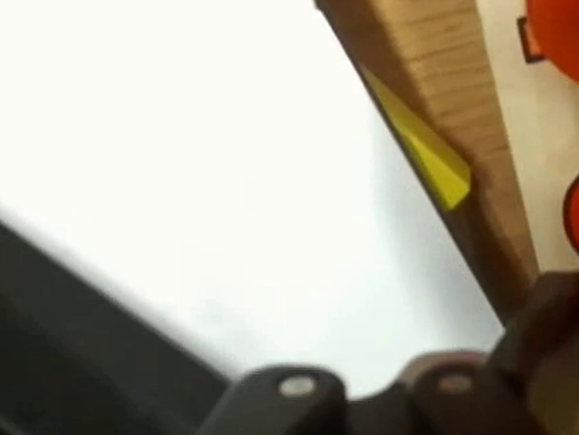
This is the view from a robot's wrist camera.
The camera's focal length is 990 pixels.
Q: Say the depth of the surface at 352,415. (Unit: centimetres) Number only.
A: 11.7
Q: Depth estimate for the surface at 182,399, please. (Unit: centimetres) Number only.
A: 19.9
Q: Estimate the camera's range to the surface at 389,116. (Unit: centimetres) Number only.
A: 19.0
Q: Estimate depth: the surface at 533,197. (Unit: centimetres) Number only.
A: 19.4
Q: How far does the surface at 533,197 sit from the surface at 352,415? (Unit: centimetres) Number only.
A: 9.1
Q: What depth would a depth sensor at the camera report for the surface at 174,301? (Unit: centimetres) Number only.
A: 20.3
